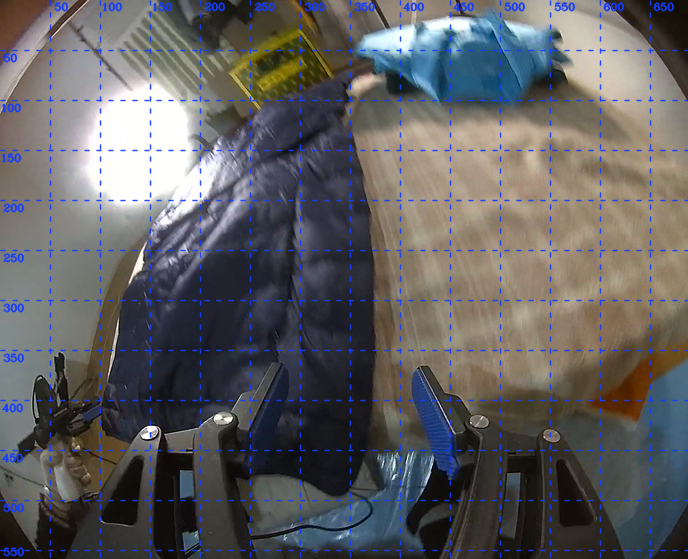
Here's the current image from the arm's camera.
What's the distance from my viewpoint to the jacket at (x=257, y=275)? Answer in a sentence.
The camera sees the jacket at (x=257, y=275) at a depth of 0.230 metres.
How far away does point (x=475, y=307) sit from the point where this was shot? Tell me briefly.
Measured from the camera, point (x=475, y=307) is 0.155 metres away.
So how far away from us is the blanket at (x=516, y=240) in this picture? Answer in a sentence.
In camera coordinates, the blanket at (x=516, y=240) has a depth of 0.159 metres.
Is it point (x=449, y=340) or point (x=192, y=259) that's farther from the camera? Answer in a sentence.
In terms of distance to the camera, between point (x=449, y=340) and point (x=192, y=259) the larger belongs to point (x=192, y=259).
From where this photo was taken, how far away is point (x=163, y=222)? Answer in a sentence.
The estimated depth of point (x=163, y=222) from the camera is 0.493 metres.
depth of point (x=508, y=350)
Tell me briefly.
Looking through the camera, point (x=508, y=350) is about 0.134 metres away.
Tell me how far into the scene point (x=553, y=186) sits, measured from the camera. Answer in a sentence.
The estimated depth of point (x=553, y=186) from the camera is 0.162 metres.
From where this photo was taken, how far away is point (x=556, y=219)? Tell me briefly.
The scene depth at point (x=556, y=219) is 0.150 metres.
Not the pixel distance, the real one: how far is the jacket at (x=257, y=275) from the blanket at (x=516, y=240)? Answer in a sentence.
The real-world distance between the jacket at (x=257, y=275) and the blanket at (x=516, y=240) is approximately 0.215 metres.
